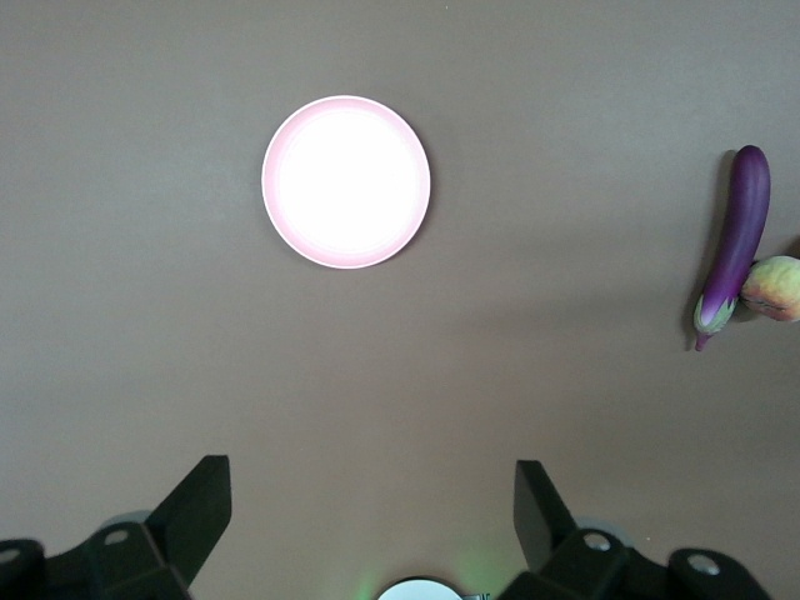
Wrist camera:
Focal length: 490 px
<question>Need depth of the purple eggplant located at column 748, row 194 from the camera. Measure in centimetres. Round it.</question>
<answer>about 56 cm</answer>
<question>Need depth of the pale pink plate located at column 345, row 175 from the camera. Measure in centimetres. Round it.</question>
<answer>about 58 cm</answer>
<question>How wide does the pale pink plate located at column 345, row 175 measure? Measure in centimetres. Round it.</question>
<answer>about 20 cm</answer>
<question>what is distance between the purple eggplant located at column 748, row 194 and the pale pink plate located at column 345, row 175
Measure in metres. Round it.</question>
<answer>about 0.47 m</answer>
